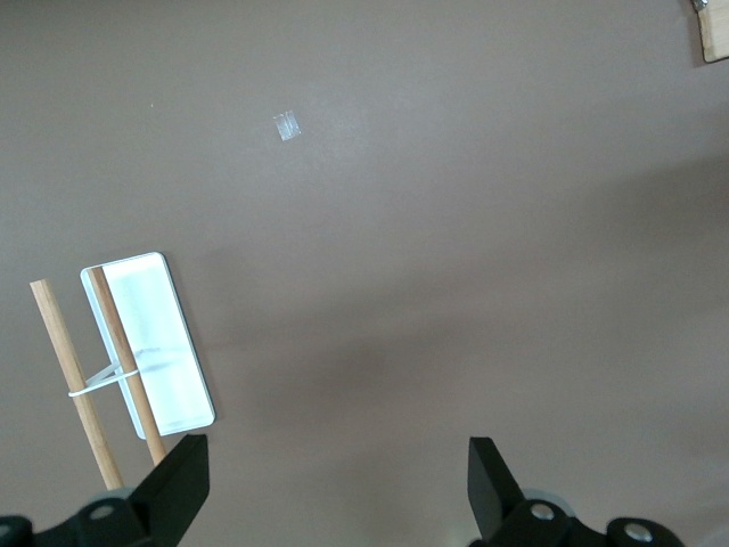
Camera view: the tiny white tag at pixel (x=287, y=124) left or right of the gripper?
Left, as far as I can tell.
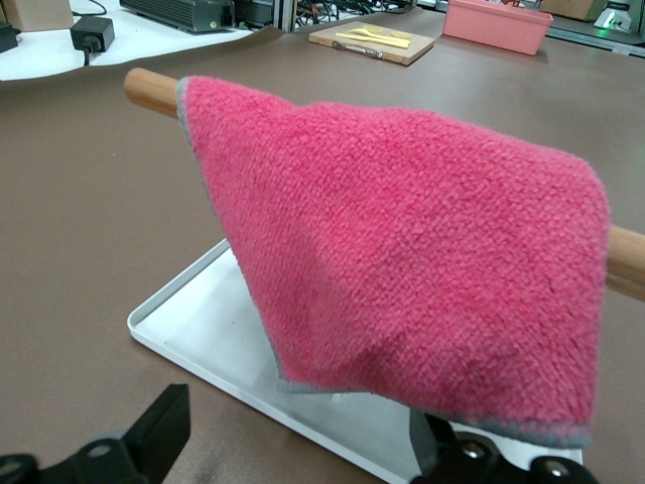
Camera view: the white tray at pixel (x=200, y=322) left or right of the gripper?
Left, as far as I can tell.
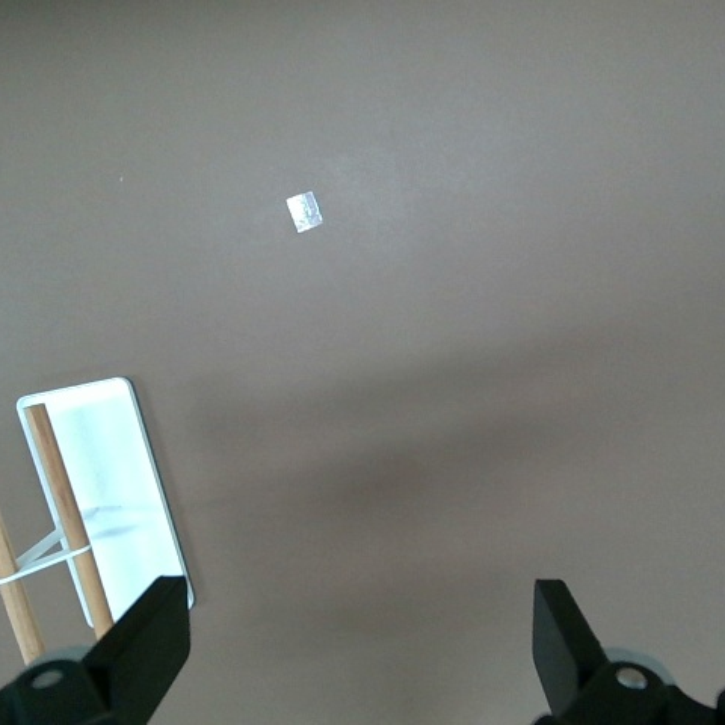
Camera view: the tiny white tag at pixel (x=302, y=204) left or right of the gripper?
Left, as far as I can tell.
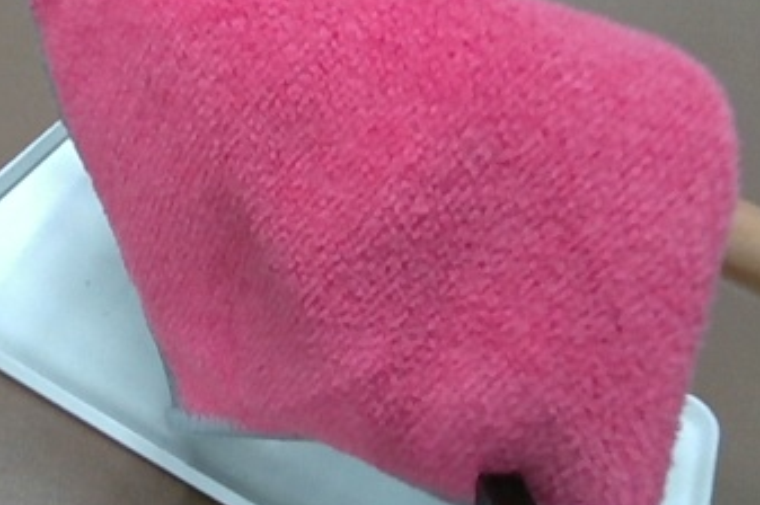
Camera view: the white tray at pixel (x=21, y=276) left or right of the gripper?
Left, as far as I can tell.
